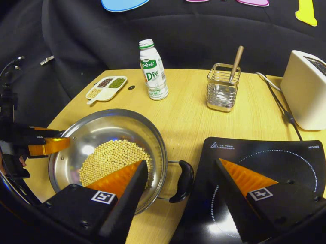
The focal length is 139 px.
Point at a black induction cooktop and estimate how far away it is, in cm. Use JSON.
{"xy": [281, 155], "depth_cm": 18.3}
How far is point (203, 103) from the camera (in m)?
0.402
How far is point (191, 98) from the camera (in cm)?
42.5
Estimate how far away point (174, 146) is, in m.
0.294
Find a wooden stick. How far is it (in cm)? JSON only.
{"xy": [237, 62], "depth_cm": 35.0}
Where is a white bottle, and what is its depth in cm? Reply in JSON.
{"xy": [153, 69], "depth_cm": 36.0}
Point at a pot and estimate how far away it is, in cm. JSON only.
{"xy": [104, 125], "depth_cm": 27.5}
